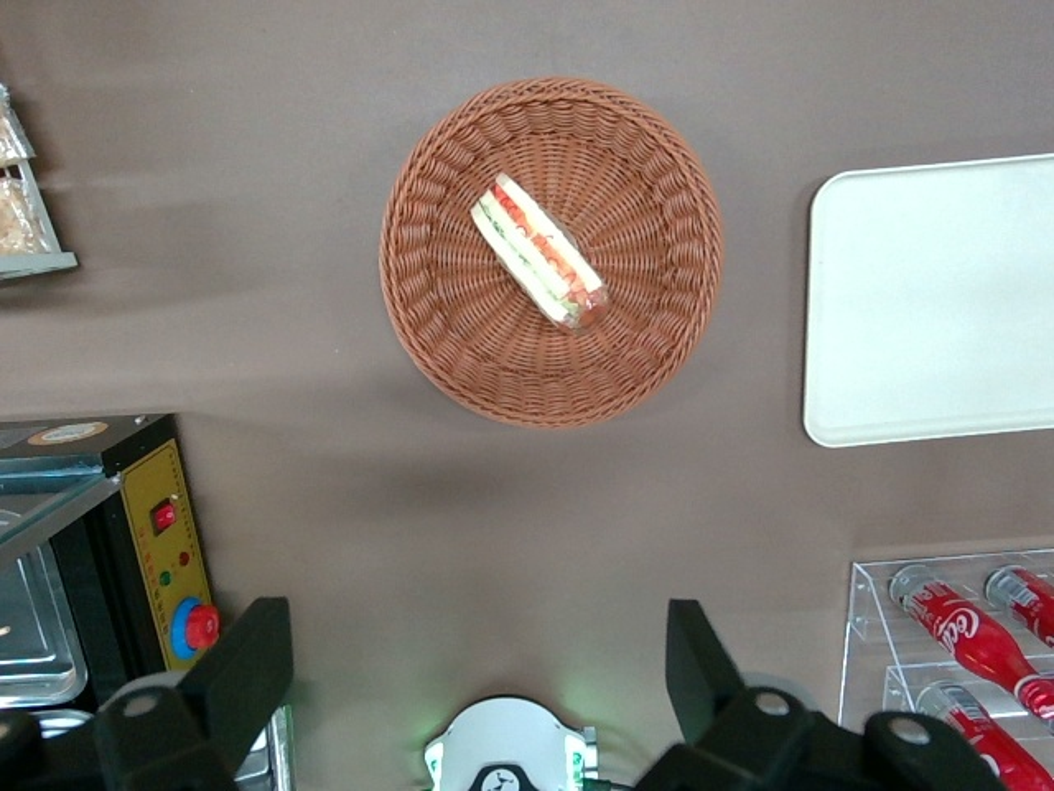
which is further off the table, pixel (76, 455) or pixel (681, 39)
Pixel (76, 455)
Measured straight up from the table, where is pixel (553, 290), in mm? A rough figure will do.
119 mm
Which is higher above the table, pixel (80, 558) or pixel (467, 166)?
Pixel (80, 558)
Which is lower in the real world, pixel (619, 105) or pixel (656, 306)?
Pixel (656, 306)
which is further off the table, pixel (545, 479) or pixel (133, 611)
Pixel (133, 611)
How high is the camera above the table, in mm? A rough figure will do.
610 mm
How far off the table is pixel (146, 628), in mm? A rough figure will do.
121 mm
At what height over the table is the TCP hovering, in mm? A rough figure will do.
468 mm
